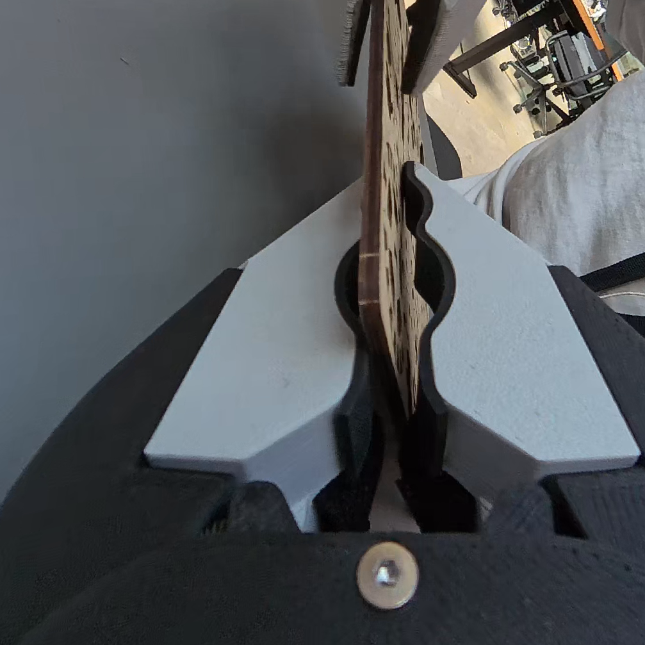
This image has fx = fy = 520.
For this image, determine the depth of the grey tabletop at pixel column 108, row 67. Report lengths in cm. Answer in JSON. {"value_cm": 15}
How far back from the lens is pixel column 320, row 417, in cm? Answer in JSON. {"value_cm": 7}
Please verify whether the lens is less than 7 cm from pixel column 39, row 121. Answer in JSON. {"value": false}
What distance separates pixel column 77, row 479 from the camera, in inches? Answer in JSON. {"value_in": 3}
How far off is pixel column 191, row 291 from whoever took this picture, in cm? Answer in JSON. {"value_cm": 15}
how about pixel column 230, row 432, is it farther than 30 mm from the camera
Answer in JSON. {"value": true}
